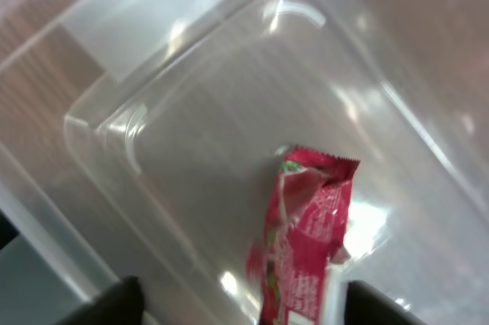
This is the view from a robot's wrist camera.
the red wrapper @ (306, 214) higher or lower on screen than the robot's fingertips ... higher
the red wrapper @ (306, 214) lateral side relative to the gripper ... right
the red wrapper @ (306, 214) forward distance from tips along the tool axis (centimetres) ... 5.6
